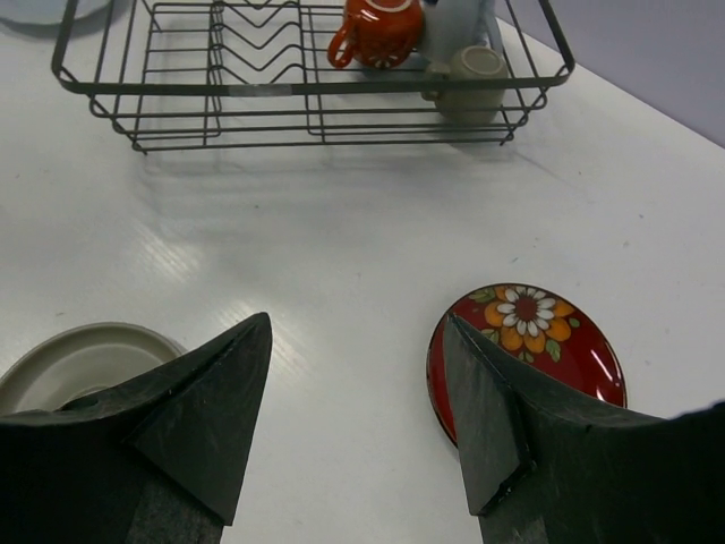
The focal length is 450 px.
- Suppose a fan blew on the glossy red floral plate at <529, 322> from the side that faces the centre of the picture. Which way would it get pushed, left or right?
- right
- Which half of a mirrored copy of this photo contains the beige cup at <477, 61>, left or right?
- left
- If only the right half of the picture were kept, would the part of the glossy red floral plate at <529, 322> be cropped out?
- no
